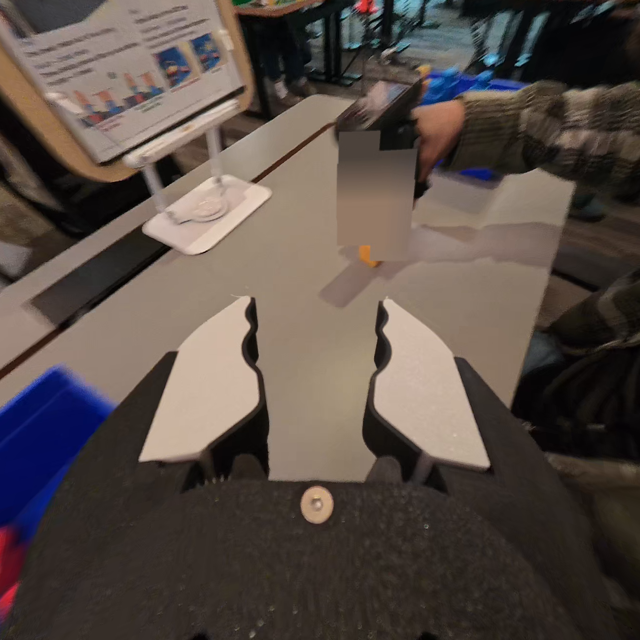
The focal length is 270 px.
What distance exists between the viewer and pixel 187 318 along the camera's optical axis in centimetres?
41.1

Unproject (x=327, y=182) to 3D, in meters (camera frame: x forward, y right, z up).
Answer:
(0.589, 0.016, 0.303)

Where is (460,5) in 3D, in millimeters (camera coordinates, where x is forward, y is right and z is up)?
(4257, 2228, 4991)

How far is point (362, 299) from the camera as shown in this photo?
0.412 meters

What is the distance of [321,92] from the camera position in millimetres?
2810

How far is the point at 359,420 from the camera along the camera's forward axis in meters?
0.317

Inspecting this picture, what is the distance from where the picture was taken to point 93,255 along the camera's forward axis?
499 mm

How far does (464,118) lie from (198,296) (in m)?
0.441

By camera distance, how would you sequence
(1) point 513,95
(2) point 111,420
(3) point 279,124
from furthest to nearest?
(3) point 279,124
(1) point 513,95
(2) point 111,420

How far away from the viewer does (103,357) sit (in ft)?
1.251

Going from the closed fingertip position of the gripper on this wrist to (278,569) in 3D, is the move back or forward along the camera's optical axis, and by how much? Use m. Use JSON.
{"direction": "back", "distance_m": 0.102}

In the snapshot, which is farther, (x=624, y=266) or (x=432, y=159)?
(x=624, y=266)

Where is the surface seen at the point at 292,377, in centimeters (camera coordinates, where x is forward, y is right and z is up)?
(35.1, -3.6, -7.5)

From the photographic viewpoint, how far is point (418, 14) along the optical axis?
3.736 meters

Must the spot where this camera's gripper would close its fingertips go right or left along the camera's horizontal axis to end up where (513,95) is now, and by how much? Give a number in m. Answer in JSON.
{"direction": "right", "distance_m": 0.233}

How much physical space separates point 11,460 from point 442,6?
693.8 centimetres

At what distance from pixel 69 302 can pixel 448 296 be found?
60.5 cm

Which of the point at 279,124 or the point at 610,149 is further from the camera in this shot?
the point at 279,124

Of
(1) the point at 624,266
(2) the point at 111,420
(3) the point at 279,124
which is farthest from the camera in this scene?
(3) the point at 279,124

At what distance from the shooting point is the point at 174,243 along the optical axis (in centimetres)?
49.8

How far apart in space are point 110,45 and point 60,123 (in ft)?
0.365

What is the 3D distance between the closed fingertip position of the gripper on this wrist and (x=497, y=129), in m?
0.361

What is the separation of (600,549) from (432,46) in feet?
15.974

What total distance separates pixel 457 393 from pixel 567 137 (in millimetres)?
423

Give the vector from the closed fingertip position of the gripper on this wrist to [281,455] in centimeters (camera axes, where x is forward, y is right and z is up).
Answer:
(15.9, -4.3, -16.2)

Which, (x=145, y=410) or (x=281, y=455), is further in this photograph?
(x=281, y=455)

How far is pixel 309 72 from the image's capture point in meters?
2.993
